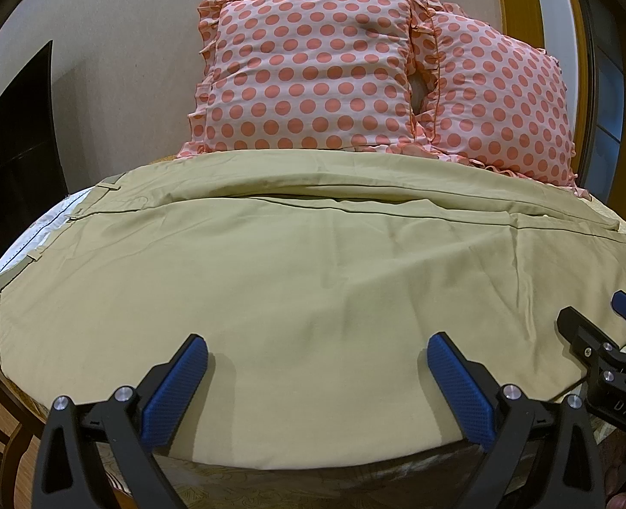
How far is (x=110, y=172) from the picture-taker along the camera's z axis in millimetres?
618

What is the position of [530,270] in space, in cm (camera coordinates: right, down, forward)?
(16.8, 1.0, 15.2)

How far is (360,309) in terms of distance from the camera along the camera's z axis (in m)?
0.129

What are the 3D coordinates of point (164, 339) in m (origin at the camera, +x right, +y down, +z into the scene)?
(-0.074, 0.041, 0.111)

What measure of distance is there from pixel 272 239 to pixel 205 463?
14.8cm

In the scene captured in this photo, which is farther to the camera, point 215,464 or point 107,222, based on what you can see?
point 107,222

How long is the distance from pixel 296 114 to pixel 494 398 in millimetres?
478

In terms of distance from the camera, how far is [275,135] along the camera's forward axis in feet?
1.459

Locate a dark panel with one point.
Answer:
[13,156]

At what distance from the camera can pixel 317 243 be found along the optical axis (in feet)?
0.591

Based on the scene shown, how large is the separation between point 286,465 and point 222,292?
0.097 meters

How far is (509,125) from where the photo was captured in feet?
1.185

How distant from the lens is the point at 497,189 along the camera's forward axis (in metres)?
0.298

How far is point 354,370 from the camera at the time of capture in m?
0.101

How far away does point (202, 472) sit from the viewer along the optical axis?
0.223 feet

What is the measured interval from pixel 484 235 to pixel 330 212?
135 millimetres

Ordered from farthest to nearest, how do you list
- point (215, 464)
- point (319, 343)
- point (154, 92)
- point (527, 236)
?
1. point (154, 92)
2. point (527, 236)
3. point (319, 343)
4. point (215, 464)

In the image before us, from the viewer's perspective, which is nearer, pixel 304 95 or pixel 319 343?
pixel 319 343
